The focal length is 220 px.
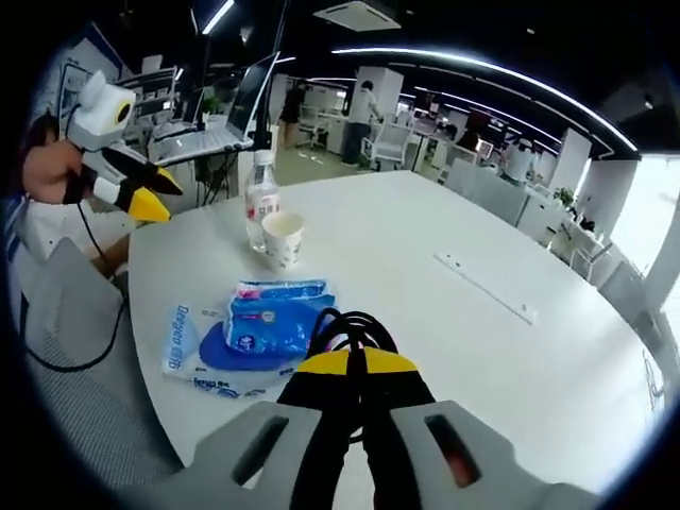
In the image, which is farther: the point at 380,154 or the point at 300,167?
the point at 300,167

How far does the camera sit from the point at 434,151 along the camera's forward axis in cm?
490.6

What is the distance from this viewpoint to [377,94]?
366.8cm

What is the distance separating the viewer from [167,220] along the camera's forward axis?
0.168 meters

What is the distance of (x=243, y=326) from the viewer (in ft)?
0.780

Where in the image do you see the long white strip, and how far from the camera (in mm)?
(482, 287), 424 mm

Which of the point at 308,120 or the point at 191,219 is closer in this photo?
the point at 191,219

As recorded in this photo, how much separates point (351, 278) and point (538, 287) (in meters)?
0.543

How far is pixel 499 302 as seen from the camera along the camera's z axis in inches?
15.48

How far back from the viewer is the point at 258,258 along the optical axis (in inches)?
14.67

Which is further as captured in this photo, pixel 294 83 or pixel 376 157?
pixel 294 83

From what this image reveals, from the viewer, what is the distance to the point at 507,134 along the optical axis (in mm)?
2330

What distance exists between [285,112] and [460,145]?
12.404 ft

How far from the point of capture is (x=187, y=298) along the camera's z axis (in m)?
0.268

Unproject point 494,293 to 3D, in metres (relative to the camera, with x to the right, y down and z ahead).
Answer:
(0.316, 0.099, 0.411)

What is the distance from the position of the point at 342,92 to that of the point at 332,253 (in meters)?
5.177

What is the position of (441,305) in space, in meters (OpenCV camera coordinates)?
(0.160, 0.100, 0.362)

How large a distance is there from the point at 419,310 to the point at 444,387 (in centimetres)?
13.6
